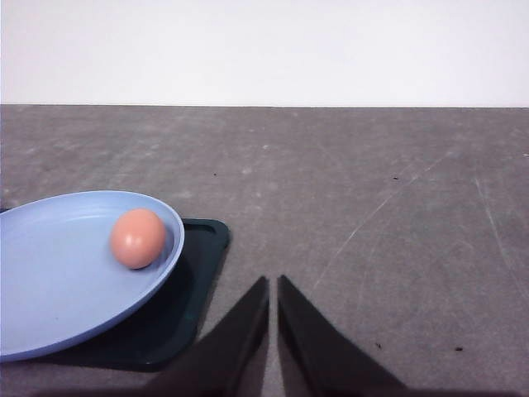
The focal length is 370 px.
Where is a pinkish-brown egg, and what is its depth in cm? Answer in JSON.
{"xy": [137, 238], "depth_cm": 29.3}
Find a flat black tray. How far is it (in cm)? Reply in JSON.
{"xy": [178, 314], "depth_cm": 27.6}
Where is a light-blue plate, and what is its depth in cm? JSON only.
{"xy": [58, 273], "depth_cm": 31.1}
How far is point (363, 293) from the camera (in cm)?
29.5
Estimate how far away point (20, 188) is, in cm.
45.0
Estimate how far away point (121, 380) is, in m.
0.236
